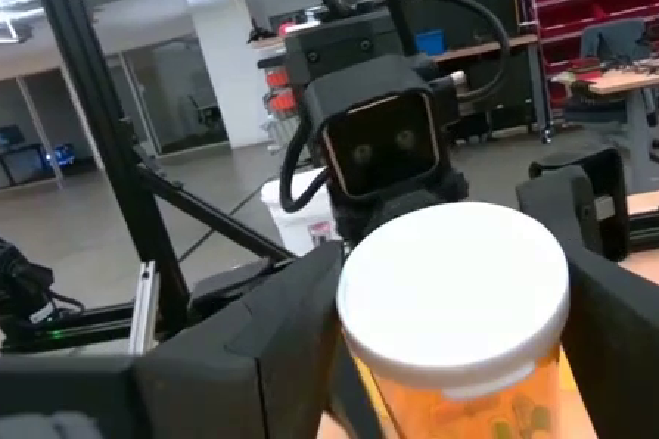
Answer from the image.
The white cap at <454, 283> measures 42 millimeters across.
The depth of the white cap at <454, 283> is 88 millimeters.
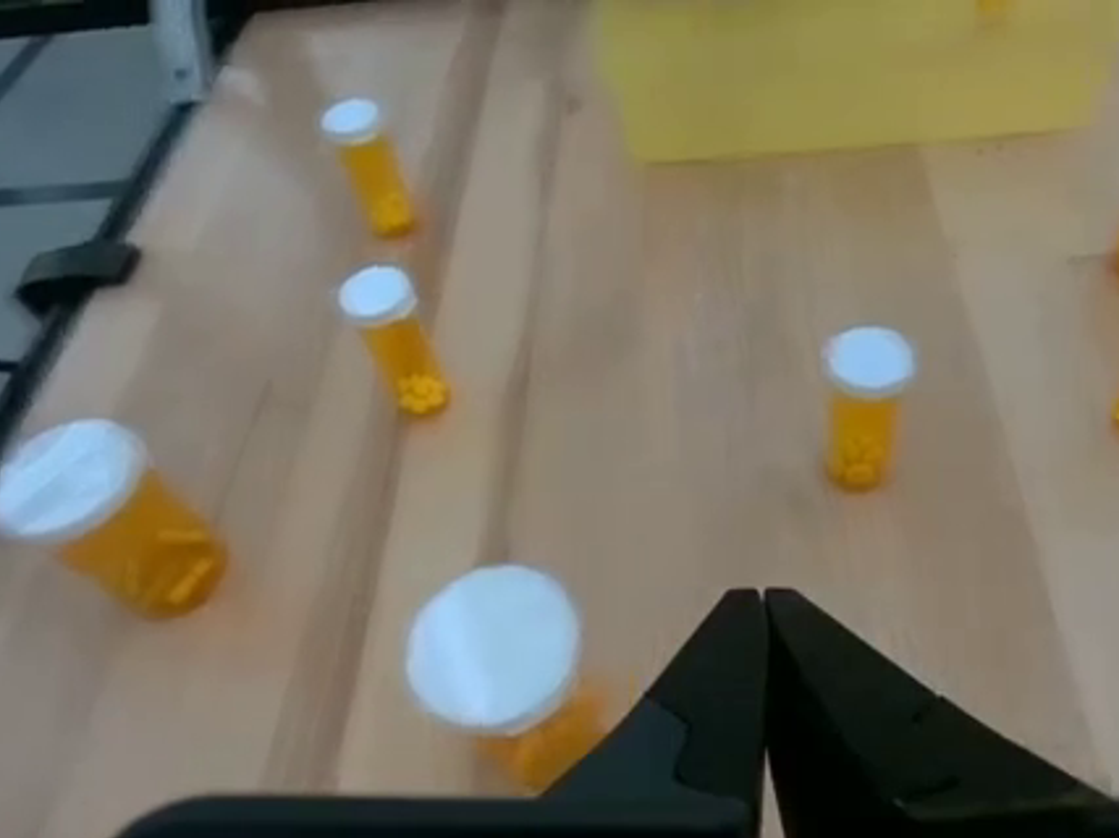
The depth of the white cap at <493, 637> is 219 millimeters.
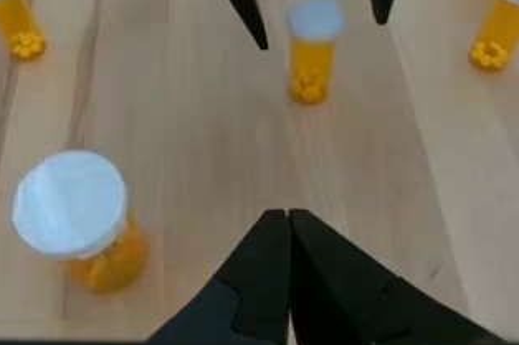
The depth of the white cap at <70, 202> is 210 millimeters.
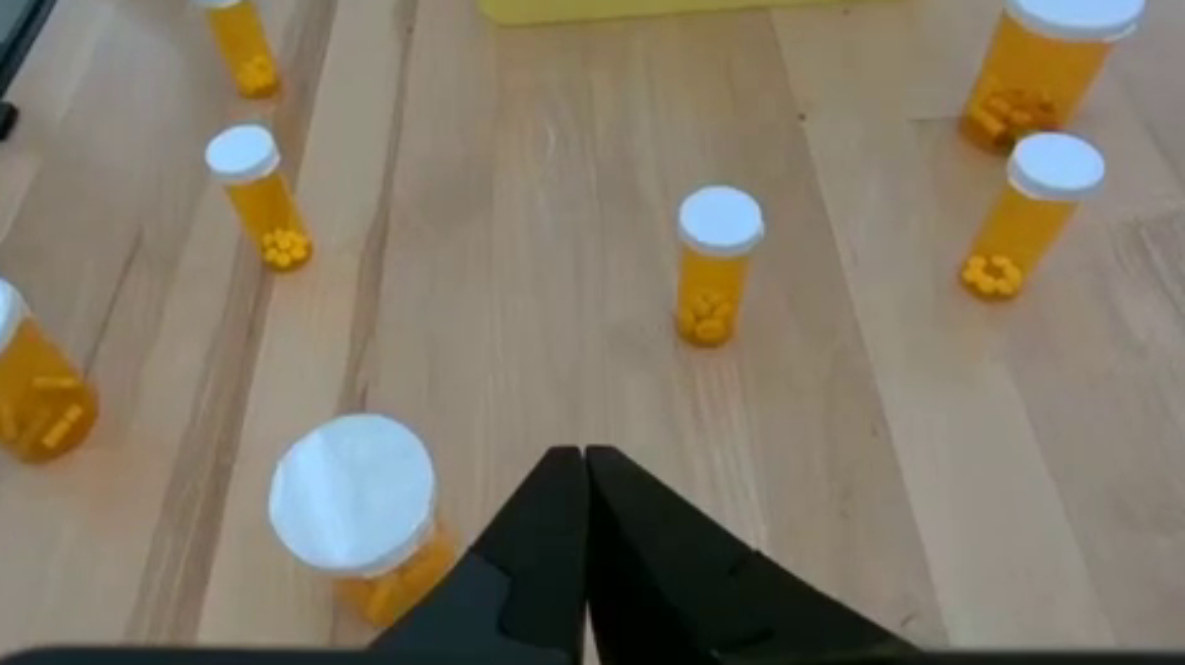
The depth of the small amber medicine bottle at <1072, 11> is 298 millimeters.
